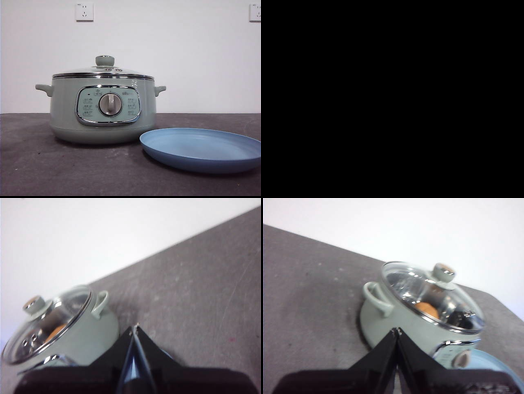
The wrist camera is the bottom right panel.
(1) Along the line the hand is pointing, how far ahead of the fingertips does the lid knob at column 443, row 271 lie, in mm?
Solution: around 228 mm
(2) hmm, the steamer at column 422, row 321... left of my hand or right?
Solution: right
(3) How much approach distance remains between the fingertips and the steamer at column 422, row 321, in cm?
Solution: around 14.0 cm
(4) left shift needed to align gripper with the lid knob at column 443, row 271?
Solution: no
